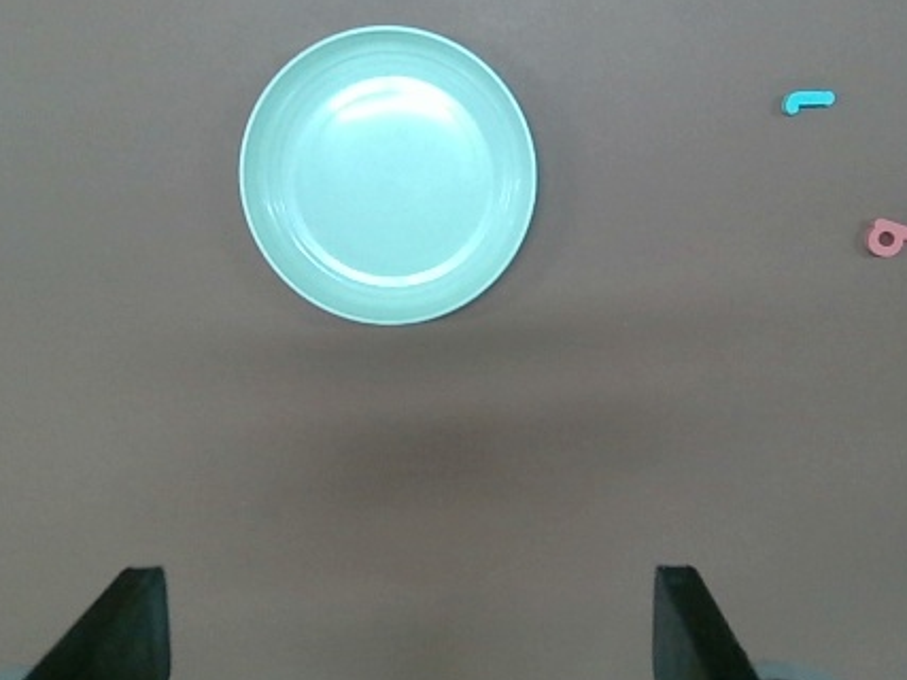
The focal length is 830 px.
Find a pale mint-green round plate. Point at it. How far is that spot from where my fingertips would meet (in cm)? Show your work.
Where the fingertips would meet: at (413, 584), depth ≈ 16.4 cm
Pale mint-green round plate: at (385, 147), depth ≈ 56.5 cm
Forward = object depth - fingertip depth = 56.5 - 16.4 = 40.1 cm
Right of the fingertips ≈ -4.4 cm
Down from the fingertips ≈ -14.8 cm
Distance = √(forward² + right² + down²) = √(40.1² + (-4.4)² + (-14.8)²) = 43.0 cm
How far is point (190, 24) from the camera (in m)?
0.558
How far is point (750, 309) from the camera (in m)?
0.583
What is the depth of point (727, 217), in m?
0.574
